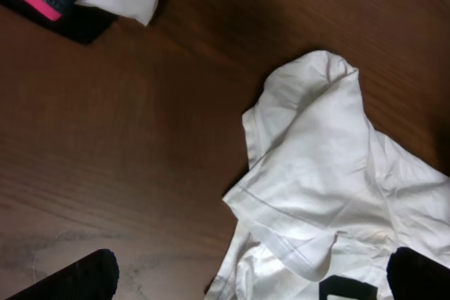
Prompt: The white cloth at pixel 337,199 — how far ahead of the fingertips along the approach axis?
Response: about 7.6 in

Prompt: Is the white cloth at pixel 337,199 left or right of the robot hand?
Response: right

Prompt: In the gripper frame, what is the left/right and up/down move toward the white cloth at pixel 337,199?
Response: 3.6 in right / 4.1 in down

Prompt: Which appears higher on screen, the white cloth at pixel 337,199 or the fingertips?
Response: the white cloth at pixel 337,199

